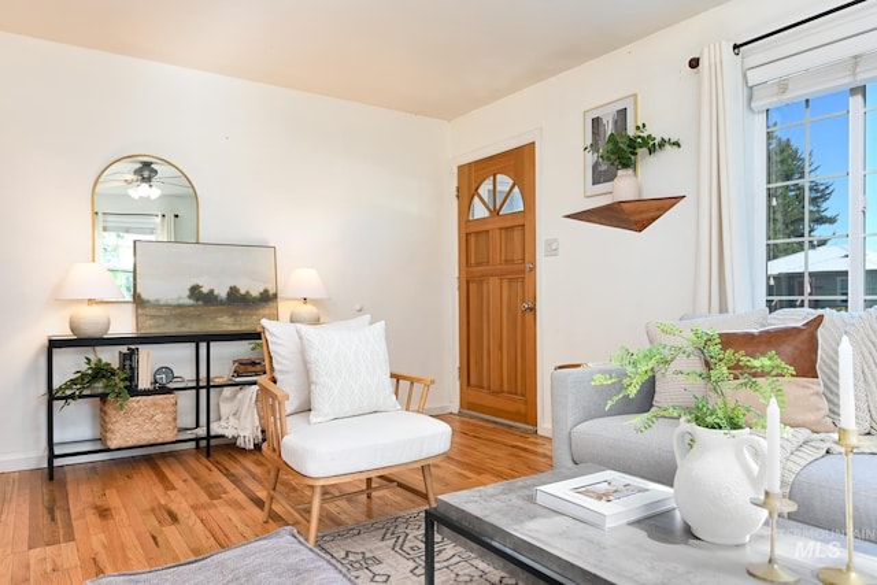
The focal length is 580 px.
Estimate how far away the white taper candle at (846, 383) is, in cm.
99.6
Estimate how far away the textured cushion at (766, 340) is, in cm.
205.3
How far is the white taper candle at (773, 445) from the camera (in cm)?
105.6
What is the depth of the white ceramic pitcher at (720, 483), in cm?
124.1
